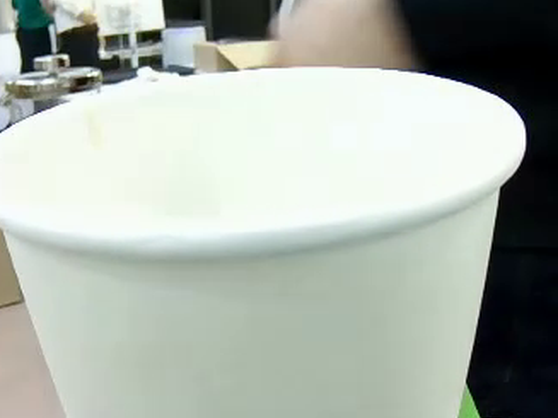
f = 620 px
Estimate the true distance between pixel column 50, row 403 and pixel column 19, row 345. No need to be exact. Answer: It's about 8 cm.
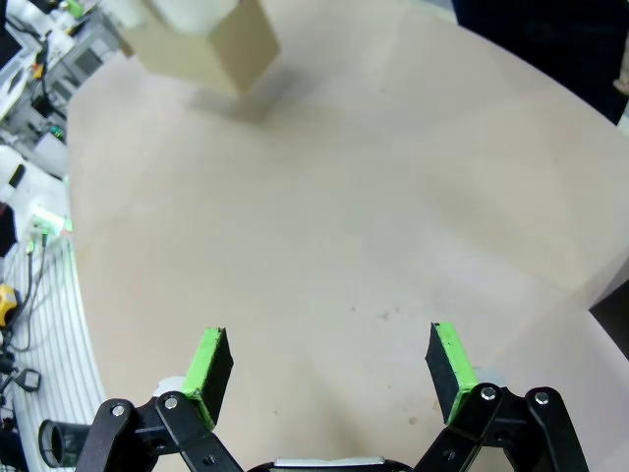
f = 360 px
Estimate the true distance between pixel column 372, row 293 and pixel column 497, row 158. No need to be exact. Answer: It's about 17 cm.
